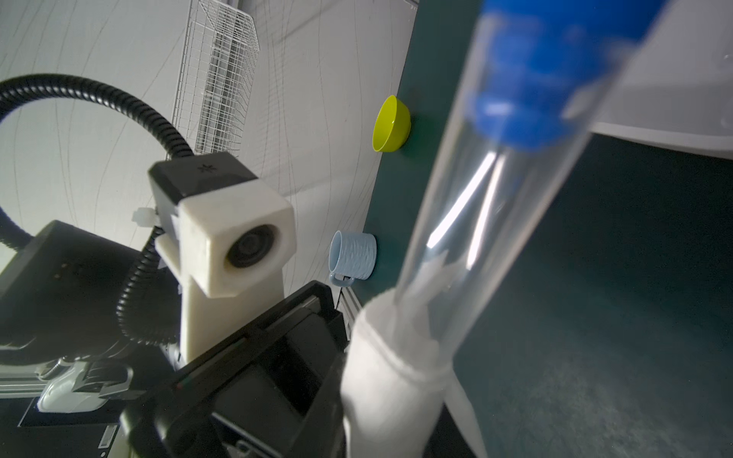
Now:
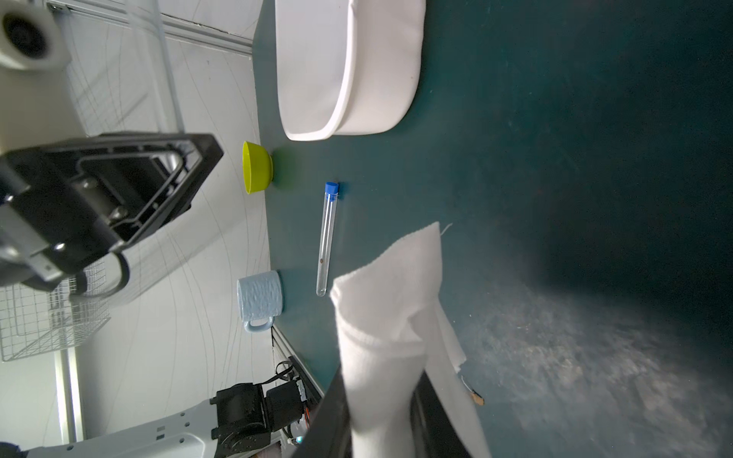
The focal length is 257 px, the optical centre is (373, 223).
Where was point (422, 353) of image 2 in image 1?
moved
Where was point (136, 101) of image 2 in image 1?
[301, 22]
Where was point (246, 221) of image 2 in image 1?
[355, 176]
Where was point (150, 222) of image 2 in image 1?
moved
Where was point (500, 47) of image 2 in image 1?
out of view
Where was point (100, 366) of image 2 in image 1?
hidden
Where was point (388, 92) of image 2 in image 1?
out of view
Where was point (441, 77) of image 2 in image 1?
out of view
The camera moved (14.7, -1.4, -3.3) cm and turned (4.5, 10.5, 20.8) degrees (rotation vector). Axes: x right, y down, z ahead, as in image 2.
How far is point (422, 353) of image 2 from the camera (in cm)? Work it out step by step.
Match in image 1: it moved, so can't triangulate
Depth by eye ≈ 6.8 cm
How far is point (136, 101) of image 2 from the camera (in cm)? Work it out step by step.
Match in image 1: (301, 22)
Lens distortion: small, but non-square pixels can throw off triangulation
Depth by eye ≈ 58.8 cm
